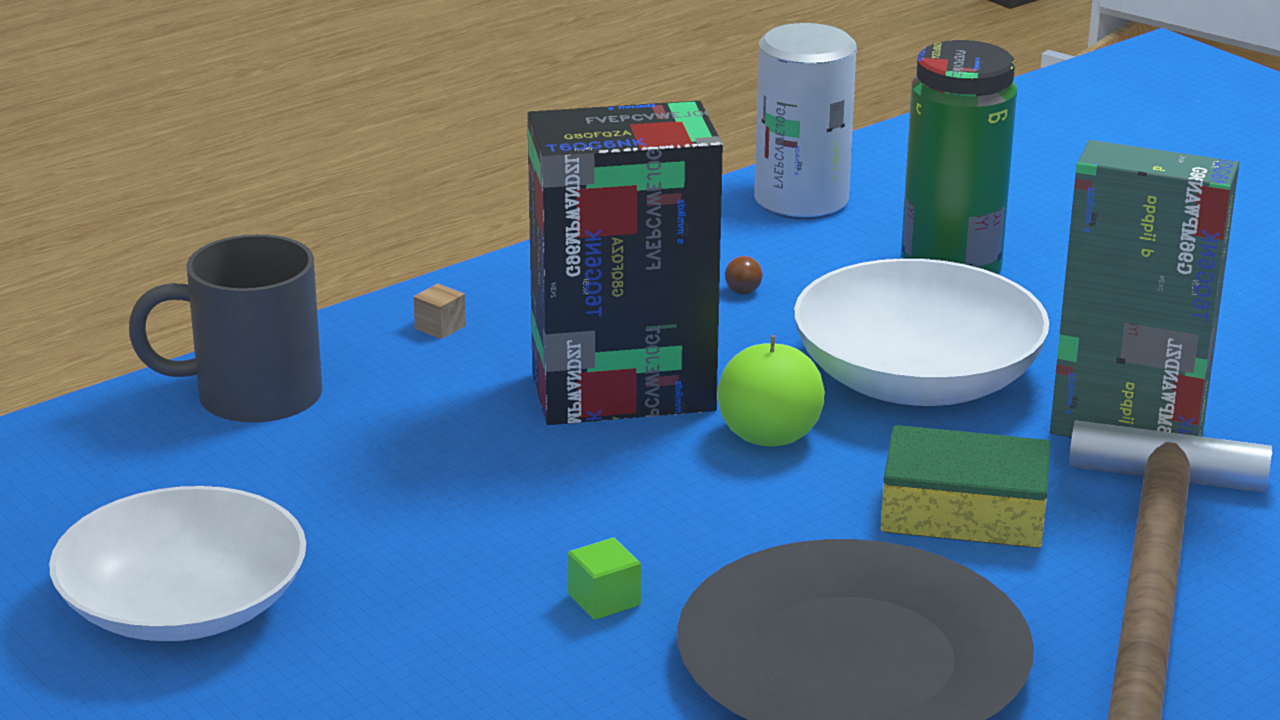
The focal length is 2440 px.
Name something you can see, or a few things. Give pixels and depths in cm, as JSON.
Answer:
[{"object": "can", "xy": [804, 120], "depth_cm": 164.6}, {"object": "hammer", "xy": [1159, 538], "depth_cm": 128.8}]

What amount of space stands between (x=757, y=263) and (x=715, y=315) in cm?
16.4

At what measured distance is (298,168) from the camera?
3256 millimetres

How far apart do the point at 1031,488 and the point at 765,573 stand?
0.15m

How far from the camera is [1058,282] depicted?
1604 mm

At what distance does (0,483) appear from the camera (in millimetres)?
1379

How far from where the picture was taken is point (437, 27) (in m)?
3.71

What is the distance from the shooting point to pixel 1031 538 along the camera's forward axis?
52.01 inches

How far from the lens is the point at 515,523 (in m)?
1.34

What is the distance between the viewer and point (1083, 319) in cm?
139.0

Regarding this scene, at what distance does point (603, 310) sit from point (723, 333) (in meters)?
0.15

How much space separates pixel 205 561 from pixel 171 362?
0.19 m

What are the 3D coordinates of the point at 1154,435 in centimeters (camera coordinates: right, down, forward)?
(29.1, 4.3, 138.0)

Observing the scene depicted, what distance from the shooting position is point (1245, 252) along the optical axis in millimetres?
1644

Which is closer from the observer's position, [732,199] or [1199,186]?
[1199,186]

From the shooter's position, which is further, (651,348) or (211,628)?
(651,348)

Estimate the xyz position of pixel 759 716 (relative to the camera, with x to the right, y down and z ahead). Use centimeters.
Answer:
(5.7, 17.1, 117.0)

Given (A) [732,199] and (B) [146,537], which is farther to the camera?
(A) [732,199]
